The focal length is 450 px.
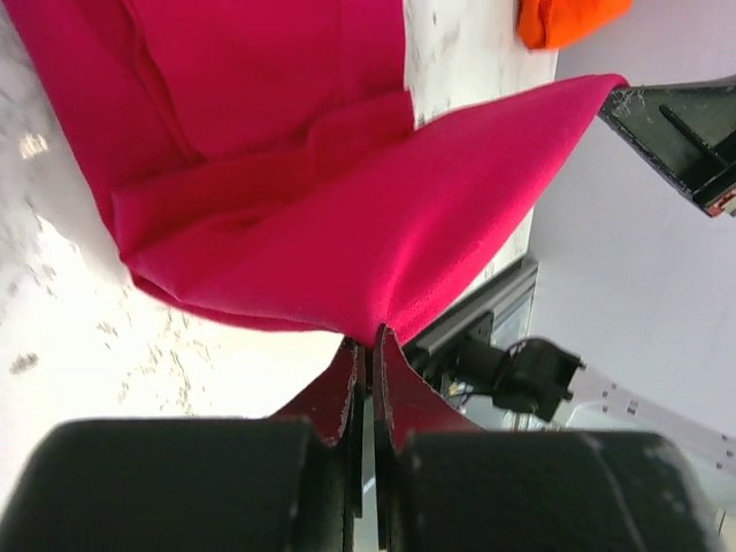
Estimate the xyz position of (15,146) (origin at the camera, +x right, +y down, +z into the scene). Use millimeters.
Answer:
(-146, -53, 181)

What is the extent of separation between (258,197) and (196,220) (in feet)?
0.13

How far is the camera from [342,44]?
0.932ft

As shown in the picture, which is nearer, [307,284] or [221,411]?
[307,284]

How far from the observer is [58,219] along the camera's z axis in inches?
7.86

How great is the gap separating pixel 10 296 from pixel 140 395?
90 mm

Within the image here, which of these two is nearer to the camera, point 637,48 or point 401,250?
point 401,250

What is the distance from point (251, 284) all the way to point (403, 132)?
0.711 feet

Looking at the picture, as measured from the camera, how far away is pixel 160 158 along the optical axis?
0.726 ft

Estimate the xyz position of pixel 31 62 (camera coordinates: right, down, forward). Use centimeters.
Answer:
(-13.7, -8.6, 17.9)

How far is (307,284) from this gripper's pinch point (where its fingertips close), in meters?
0.03

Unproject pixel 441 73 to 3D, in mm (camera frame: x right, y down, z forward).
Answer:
(61, -188, 412)

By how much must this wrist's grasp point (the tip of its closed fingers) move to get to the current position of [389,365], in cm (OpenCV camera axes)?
(0.5, 0.1, -4.6)

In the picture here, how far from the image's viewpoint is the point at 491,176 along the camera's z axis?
17.8 cm

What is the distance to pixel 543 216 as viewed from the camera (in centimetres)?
78.6

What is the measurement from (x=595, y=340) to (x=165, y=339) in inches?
30.15

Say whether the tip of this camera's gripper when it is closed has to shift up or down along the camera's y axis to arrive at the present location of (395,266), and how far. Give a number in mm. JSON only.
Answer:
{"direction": "up", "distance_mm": 22}

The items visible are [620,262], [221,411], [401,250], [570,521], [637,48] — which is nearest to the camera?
[570,521]

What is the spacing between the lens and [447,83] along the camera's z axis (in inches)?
16.79

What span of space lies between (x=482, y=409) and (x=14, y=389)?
2.251 feet

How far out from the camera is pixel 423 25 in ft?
1.22

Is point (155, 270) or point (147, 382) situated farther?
point (147, 382)

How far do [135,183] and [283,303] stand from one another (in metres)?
0.11

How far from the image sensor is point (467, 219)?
168 mm

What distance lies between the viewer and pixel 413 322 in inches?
5.91

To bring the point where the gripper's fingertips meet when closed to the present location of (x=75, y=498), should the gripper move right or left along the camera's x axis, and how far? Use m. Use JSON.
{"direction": "left", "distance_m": 0.019}

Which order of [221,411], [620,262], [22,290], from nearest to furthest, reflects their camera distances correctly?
[22,290] → [221,411] → [620,262]
